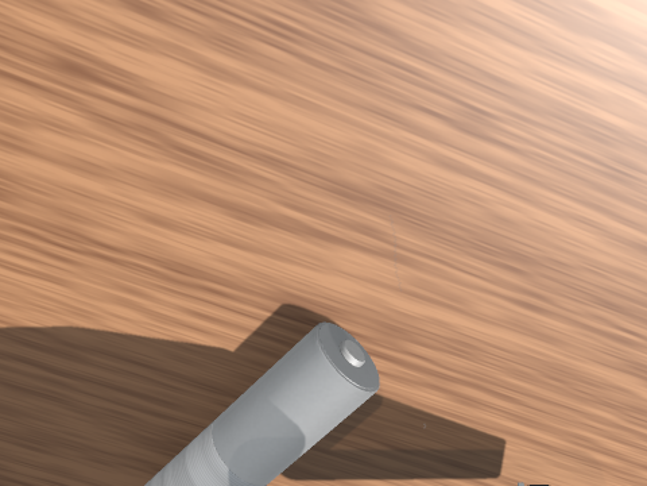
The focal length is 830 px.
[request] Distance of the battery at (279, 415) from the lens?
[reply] Estimated at 13.2 cm.
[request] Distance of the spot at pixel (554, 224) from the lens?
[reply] Estimated at 13.1 cm.
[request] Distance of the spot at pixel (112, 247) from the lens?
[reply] Estimated at 13.0 cm.
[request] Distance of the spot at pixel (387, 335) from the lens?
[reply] Estimated at 14.1 cm.
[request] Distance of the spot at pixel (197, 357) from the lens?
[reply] Estimated at 14.2 cm.
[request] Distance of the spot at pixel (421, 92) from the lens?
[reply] Estimated at 11.9 cm.
